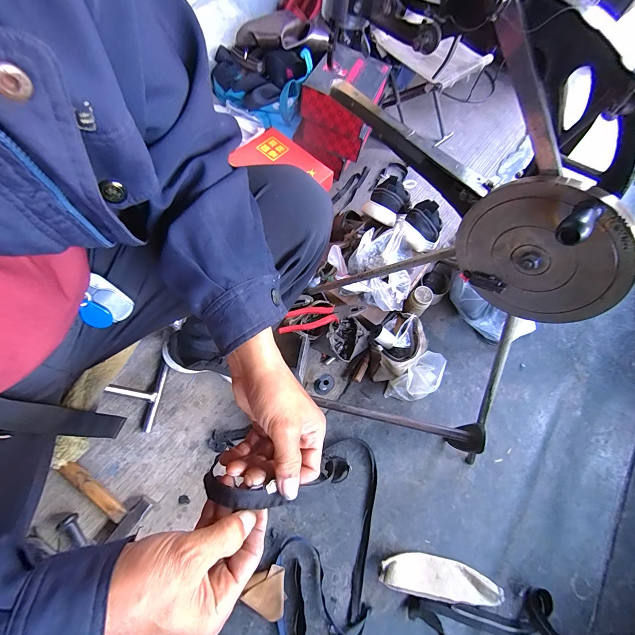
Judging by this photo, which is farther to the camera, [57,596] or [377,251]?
[377,251]

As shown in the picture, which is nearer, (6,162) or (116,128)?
(6,162)

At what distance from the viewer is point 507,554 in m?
0.595

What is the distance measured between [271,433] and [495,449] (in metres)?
0.607

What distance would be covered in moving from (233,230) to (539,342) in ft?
2.634

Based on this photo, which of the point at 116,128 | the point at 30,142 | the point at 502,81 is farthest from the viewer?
the point at 502,81

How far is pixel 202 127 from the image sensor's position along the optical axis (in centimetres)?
25.8

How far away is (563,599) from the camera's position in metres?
0.557

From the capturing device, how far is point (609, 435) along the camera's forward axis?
0.682 meters

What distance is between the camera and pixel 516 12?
243 mm

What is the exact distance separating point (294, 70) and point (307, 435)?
2.667 feet

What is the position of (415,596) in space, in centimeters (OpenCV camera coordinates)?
(17.1, 48.6, 53.7)

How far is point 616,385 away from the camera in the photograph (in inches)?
28.74

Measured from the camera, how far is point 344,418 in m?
0.668

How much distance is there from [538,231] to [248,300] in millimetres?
297

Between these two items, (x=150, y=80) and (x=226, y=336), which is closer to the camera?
(x=150, y=80)

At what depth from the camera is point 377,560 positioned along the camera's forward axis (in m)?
0.576

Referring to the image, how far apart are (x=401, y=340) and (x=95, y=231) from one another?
0.531m

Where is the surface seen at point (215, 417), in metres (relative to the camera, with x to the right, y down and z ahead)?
(-0.214, 0.209, 0.646)

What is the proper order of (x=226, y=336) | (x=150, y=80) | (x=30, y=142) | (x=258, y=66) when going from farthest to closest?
(x=258, y=66) > (x=226, y=336) > (x=150, y=80) > (x=30, y=142)

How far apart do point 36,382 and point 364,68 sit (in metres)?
0.913

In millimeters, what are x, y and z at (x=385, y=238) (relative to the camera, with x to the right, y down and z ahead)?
(146, -170, 664)

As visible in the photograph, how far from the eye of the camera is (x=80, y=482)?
560 mm
